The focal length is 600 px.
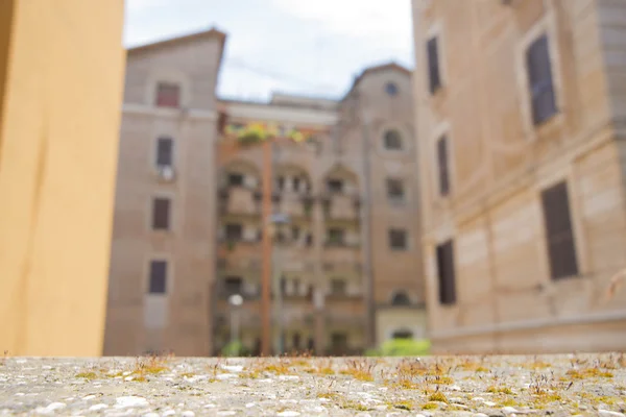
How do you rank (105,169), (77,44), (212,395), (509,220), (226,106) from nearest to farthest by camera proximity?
(212,395) < (77,44) < (105,169) < (509,220) < (226,106)

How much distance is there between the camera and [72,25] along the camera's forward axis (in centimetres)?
924

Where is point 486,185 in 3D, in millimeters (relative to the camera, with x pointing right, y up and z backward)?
(4492, 607, -15578)

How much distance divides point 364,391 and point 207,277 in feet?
85.7

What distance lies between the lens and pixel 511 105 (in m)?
14.7

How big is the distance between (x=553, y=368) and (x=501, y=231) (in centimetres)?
933

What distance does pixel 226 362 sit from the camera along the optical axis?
18.5ft

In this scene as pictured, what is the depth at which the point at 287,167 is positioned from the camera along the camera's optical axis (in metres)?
34.9

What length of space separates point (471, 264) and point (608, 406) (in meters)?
12.4

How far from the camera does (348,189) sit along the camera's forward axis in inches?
1399

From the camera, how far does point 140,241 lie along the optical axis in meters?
29.6

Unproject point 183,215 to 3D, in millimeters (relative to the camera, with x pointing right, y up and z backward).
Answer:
(-6539, -341, -30328)

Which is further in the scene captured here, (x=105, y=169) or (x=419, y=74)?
(x=419, y=74)

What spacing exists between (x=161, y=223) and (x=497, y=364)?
25818 millimetres

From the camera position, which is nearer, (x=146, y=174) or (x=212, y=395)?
(x=212, y=395)

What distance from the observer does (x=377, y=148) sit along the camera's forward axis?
36.1 meters

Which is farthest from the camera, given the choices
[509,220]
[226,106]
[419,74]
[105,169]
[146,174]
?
[226,106]

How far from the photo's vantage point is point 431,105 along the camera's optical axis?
19156mm

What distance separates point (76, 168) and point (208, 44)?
81.2 feet

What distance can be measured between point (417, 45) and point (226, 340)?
1833cm

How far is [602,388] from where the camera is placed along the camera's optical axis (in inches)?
181

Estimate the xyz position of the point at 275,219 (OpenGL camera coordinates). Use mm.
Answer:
(-1267, -375, -20609)

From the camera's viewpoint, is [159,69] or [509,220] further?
[159,69]
